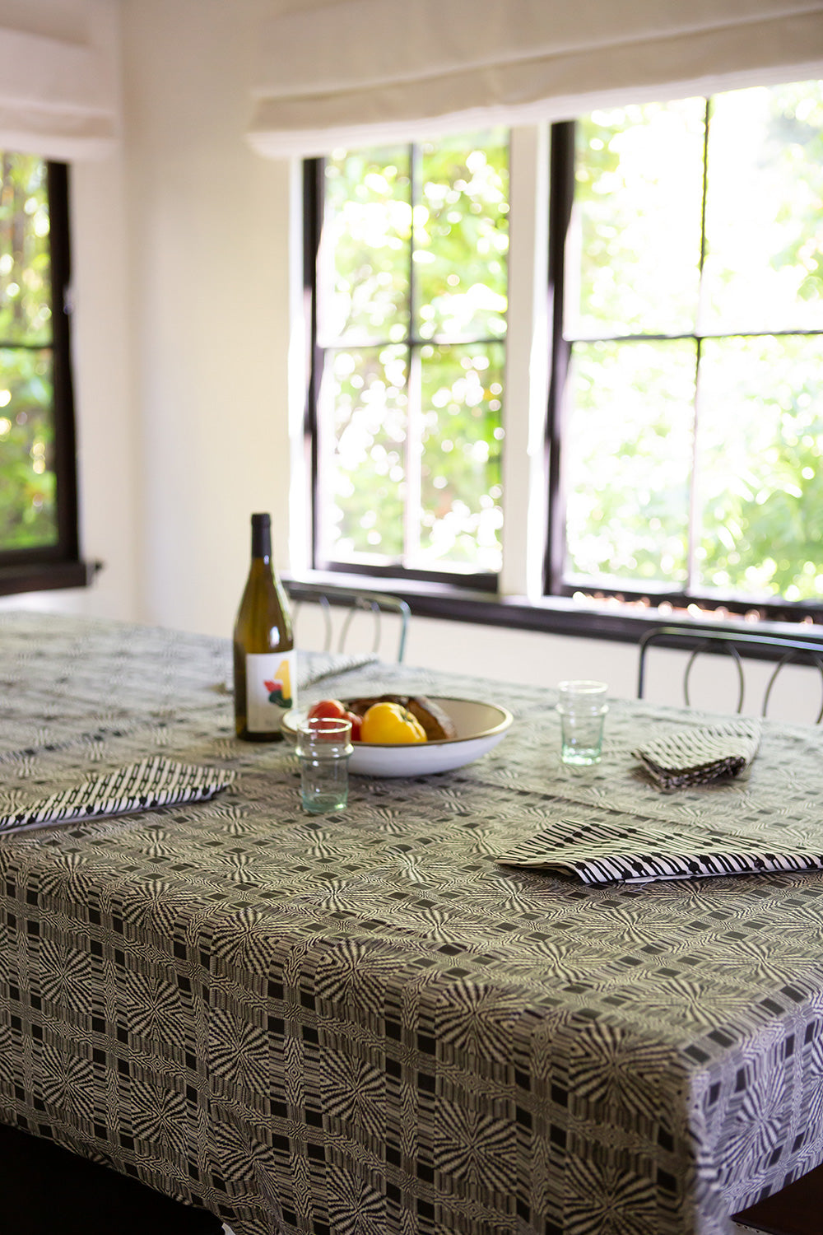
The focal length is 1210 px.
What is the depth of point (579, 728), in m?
1.620
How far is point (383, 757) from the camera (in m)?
1.530
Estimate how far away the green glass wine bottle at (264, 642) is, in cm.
175.8
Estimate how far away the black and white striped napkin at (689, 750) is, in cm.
159.4
